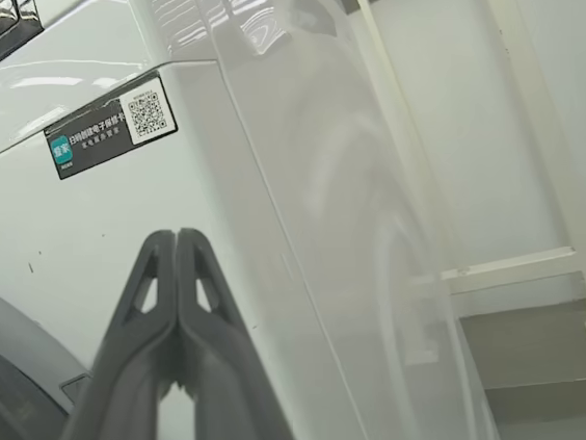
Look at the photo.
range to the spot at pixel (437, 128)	114 cm
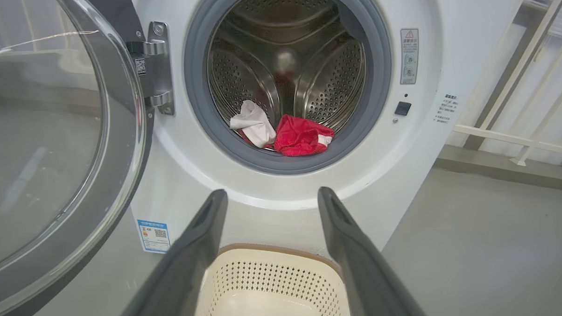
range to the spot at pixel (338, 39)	65 cm
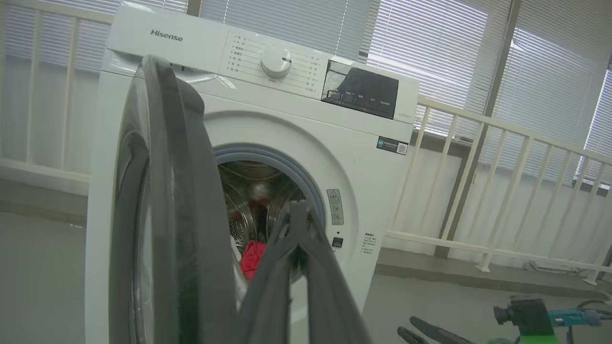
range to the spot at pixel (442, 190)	162 cm
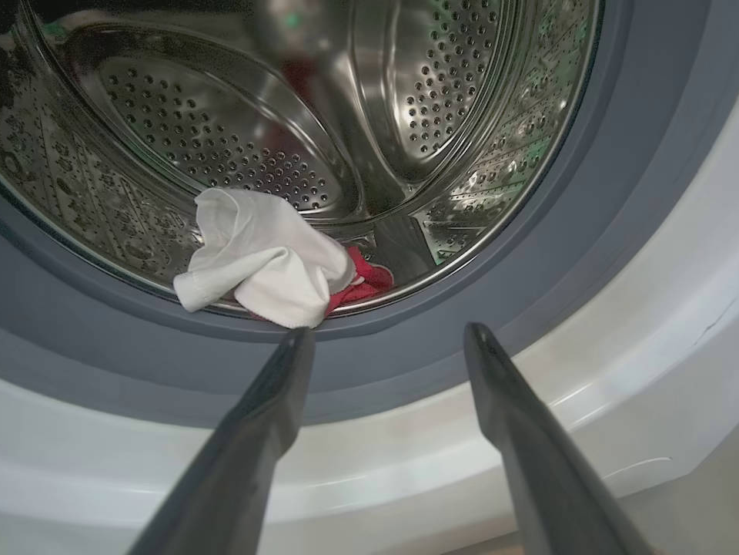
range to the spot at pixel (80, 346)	18 cm
